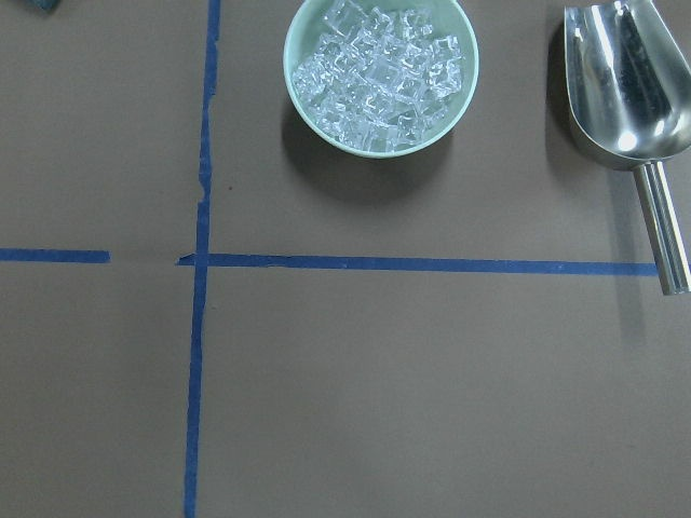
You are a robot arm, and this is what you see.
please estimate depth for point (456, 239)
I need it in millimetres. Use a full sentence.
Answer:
The camera is separated from point (456, 239) by 395 mm.
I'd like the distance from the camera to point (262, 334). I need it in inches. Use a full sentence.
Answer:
Point (262, 334) sits 15.3 in from the camera.
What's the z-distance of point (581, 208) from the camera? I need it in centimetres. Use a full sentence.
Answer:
Point (581, 208) lies at roughly 39.8 cm from the camera.
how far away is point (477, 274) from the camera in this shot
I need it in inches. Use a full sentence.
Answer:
In camera coordinates, point (477, 274) has a depth of 15.5 in.
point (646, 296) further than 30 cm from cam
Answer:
Yes
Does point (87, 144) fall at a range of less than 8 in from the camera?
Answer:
No
